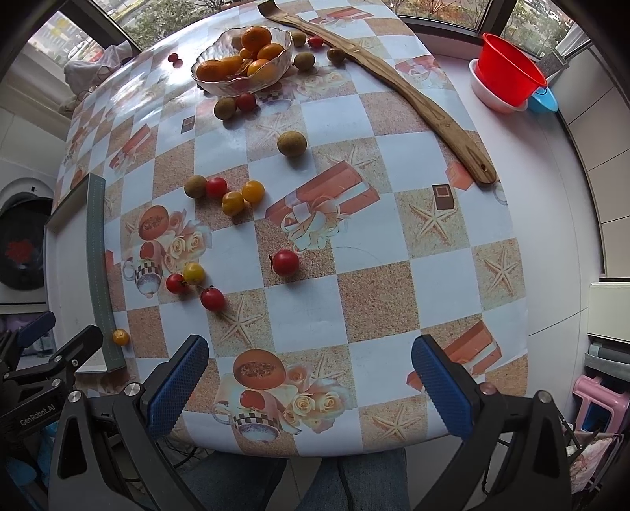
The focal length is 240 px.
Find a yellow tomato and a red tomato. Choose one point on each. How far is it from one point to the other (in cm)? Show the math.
Yellow tomato: at (232, 203), depth ≈ 20.9 cm
Red tomato: at (285, 263), depth ≈ 20.3 cm
Offset across the image ≈ 7.5 cm
Depth offset = 20.9 − 20.3 = 0.6 cm
Distance = √(offset across the image² + depth offset²) = √(7.5² + 0.6²) = 7.5 cm
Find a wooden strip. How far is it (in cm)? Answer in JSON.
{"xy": [480, 167], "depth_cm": 18.4}
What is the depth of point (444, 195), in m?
0.200
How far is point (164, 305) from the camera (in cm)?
23.5
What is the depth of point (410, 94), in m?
0.197
